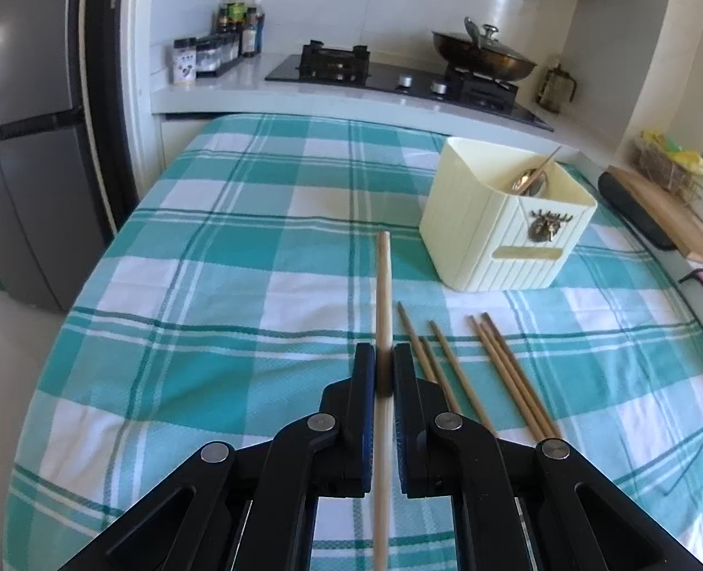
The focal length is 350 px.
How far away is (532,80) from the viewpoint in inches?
40.88

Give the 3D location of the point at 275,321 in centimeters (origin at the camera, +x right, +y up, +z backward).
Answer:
(-6.8, -3.2, -30.1)

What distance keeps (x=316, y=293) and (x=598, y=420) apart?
1.004ft

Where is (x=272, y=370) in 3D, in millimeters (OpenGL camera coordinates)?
(-63, -68, -265)

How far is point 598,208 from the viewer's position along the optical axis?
57.2cm

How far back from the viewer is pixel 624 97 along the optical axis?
67.7 centimetres

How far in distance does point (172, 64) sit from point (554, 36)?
1.309 m

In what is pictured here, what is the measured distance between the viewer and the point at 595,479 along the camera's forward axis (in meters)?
0.048

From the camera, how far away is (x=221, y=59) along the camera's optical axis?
0.702 m

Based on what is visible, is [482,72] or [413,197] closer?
[413,197]

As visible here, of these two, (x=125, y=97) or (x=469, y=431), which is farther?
(x=125, y=97)

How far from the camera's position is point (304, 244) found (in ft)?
1.229

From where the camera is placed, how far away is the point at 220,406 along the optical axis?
0.777 feet

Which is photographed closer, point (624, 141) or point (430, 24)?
point (624, 141)

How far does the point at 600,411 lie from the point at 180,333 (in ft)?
1.317

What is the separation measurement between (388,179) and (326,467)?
490 mm

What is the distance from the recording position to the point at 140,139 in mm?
601
